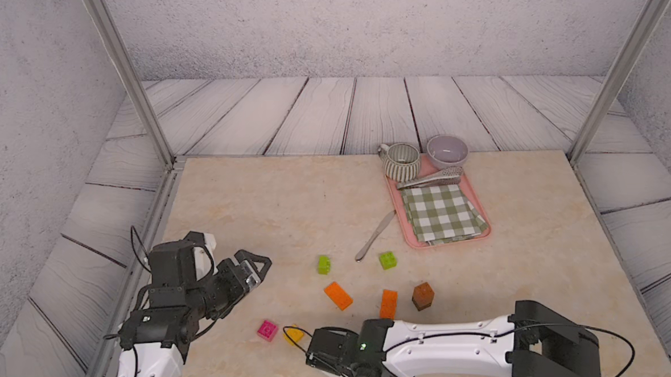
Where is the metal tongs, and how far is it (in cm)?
(448, 176), 112.8 cm
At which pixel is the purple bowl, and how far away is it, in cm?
(448, 152), 120.4 cm
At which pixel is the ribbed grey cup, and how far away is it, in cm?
(402, 161), 112.9 cm
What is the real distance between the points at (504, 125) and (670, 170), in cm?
40.5
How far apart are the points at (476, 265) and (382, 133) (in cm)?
44.9
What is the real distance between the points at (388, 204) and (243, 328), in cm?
46.8
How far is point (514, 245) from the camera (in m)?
1.050
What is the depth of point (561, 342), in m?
0.500
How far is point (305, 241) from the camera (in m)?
1.059
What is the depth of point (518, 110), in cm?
116.5
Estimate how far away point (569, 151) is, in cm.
125.7
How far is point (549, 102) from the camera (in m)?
1.143
